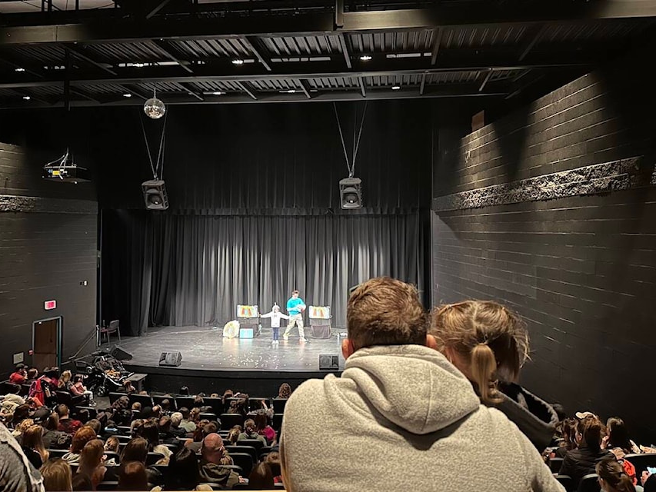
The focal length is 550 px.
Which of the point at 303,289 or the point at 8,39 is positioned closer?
the point at 8,39

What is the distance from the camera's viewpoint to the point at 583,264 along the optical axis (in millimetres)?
6892

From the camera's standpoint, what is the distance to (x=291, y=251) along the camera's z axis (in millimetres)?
17425

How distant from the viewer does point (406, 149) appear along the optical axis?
14893 millimetres

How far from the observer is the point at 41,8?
8.42m

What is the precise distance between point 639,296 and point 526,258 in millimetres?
2533

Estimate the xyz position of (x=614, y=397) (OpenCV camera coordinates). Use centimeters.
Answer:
(328, 173, 631)

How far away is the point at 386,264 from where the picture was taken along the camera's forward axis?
1646cm

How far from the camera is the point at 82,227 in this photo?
13958 millimetres

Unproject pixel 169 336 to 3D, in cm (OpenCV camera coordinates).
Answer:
(-449, 256, 1578)

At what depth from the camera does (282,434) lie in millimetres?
1213

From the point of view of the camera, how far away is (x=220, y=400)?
8721mm

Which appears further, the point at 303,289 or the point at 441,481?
the point at 303,289

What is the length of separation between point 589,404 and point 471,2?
5.10m

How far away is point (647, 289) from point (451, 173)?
6.68m

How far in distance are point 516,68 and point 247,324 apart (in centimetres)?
1022

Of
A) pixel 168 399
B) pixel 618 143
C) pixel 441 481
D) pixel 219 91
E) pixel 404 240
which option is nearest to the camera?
pixel 441 481

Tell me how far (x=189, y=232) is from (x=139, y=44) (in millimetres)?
10168

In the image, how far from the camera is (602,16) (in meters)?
6.03

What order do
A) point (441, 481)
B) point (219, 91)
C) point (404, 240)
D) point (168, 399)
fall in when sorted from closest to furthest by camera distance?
point (441, 481) → point (168, 399) → point (219, 91) → point (404, 240)

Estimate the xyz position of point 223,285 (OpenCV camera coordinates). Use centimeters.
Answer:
(-329, 125, 1752)

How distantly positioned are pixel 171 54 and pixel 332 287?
10058 mm
